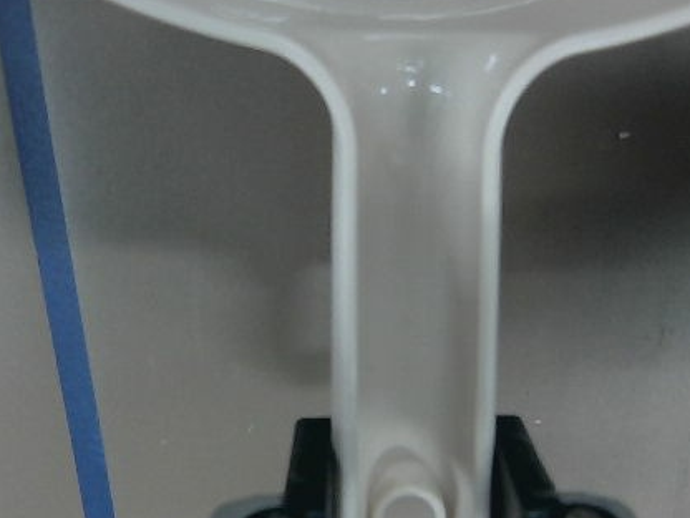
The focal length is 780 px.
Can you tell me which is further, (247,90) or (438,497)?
(247,90)

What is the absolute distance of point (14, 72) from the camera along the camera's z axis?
0.669ft

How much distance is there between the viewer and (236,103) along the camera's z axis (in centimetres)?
20.6

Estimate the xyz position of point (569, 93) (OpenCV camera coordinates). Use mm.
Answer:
(59, -44, 205)

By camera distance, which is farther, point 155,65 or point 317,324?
point 317,324

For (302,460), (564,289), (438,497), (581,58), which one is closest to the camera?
(302,460)

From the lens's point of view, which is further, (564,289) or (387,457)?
(564,289)

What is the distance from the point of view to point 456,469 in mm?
156

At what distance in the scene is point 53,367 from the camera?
233 millimetres

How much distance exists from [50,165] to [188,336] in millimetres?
61

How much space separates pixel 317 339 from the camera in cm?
22.9

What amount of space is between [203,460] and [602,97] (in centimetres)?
16.0

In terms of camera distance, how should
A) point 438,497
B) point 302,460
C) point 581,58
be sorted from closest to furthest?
point 302,460 < point 438,497 < point 581,58

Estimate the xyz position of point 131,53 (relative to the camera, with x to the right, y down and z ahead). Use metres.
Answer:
(-0.055, -0.053, 0.202)

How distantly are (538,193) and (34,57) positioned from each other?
13.9 cm

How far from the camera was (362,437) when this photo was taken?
0.16 metres

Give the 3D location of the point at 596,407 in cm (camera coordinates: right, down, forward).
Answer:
(7.7, 4.6, 23.6)

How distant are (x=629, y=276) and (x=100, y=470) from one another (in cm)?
17.2

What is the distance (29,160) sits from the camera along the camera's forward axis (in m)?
0.21

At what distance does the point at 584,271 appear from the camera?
0.22 meters

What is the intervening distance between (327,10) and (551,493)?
124 millimetres

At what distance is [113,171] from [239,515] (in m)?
0.13

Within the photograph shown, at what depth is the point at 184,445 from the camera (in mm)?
242
